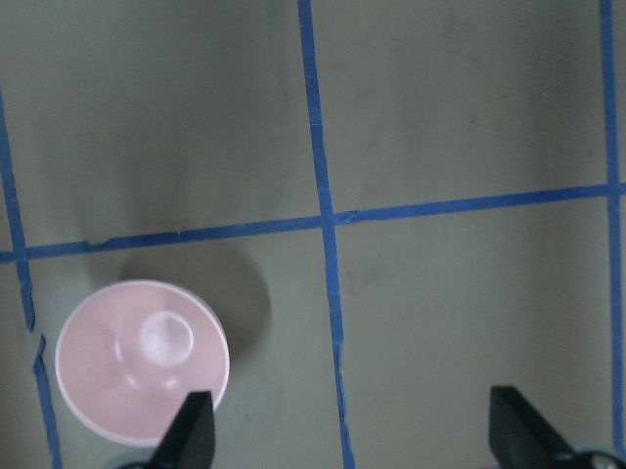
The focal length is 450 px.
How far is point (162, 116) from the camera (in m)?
0.346
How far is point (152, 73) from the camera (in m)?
0.342
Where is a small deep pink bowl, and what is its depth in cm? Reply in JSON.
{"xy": [142, 344], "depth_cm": 36.6}
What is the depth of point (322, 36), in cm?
34.4
